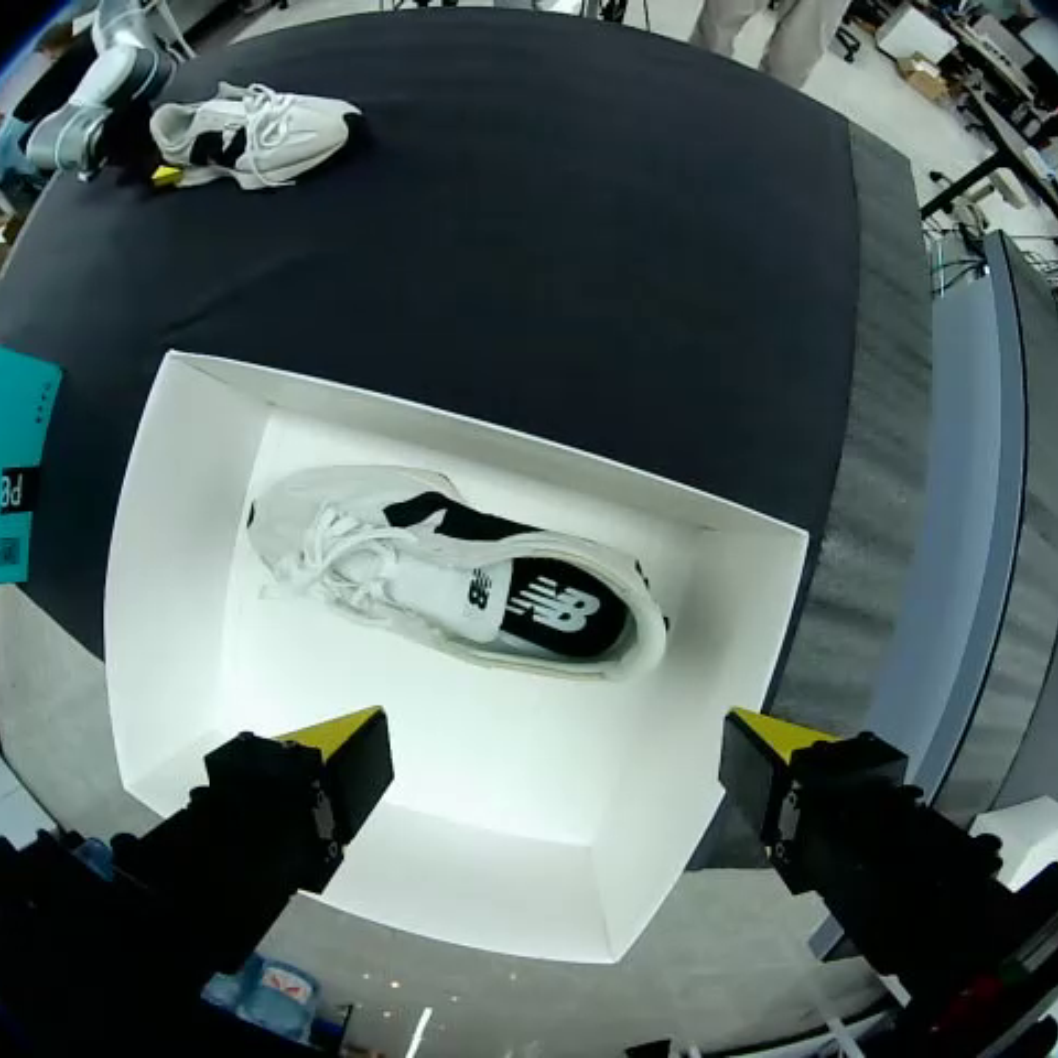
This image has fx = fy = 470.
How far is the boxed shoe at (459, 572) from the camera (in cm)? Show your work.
True size ≈ 8.6 cm
Opposite edges: (430, 647), (482, 513)
Size in the image = sqrt((482 - 430)^2 + (647 - 513)^2) = 144 px
Depth = focal length * true size / size in the image = 470 * 8.6 / 144 = 28.1 cm
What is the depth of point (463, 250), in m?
0.332
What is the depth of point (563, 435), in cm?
34.4
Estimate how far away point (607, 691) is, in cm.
34.9
